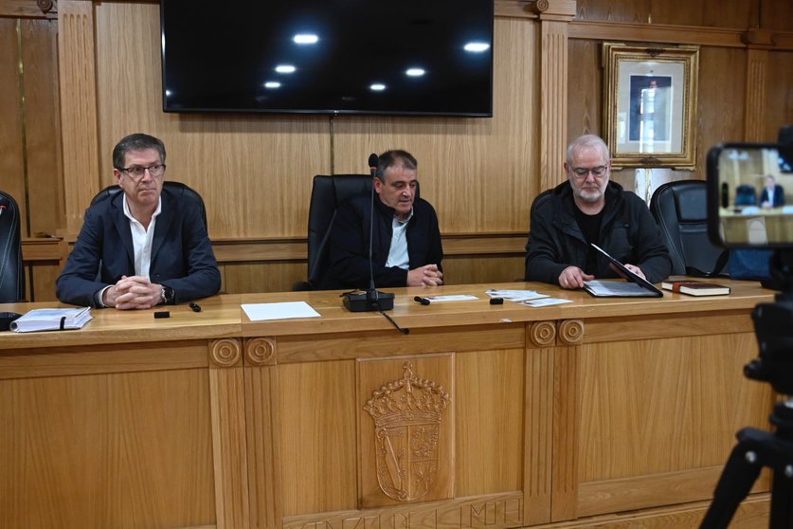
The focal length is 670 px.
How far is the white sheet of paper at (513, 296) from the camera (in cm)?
210.2
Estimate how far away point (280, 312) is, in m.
1.853
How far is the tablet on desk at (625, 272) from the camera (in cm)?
206.2
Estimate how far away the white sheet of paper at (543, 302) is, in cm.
195.0
